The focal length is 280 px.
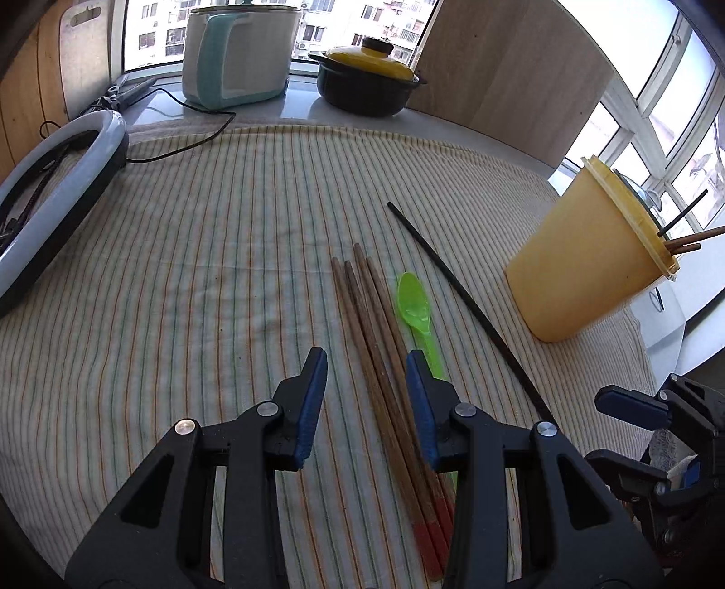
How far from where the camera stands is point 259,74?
27.2 centimetres

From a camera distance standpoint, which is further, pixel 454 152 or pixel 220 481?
pixel 454 152

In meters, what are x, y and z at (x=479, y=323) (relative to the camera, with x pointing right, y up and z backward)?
(0.090, -0.029, -0.204)

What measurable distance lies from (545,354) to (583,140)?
1043 mm

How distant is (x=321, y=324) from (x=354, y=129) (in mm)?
262

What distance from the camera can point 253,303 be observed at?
0.158 meters

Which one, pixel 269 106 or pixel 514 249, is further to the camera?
pixel 269 106

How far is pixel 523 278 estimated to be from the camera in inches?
8.61

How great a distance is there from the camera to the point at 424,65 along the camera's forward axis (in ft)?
1.287

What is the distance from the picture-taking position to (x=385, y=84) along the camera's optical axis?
1.057 feet

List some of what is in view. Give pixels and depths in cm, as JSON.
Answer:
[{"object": "single black chopstick", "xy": [471, 303], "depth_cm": 20.7}, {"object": "striped cloth", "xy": [204, 272], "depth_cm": 15.8}, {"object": "green plastic spoon", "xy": [415, 313], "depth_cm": 18.5}]

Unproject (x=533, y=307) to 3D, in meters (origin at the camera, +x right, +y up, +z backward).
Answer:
(0.146, -0.018, -0.208)

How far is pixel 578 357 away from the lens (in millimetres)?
221

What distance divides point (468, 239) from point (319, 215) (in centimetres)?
14.5

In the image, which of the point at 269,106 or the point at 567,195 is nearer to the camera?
the point at 567,195

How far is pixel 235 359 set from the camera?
5.37 inches

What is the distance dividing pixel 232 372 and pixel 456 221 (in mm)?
241

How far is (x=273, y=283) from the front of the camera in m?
0.170
